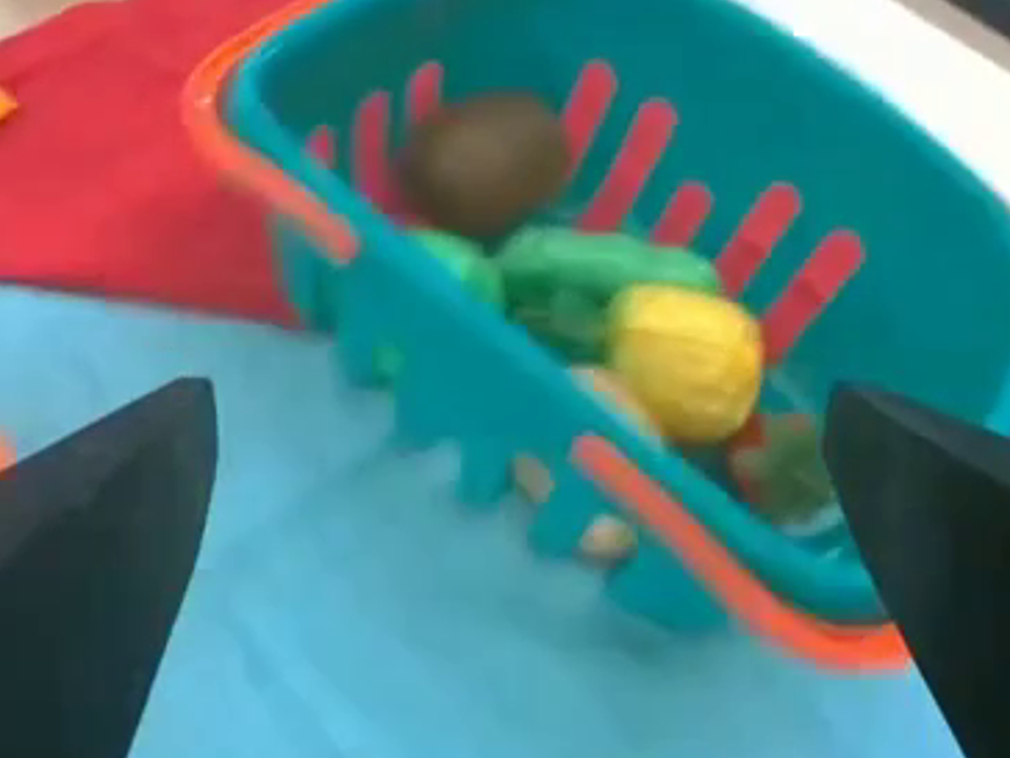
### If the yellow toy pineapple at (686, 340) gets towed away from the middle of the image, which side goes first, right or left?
Right.

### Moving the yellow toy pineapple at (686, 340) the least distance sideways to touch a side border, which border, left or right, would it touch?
Right.

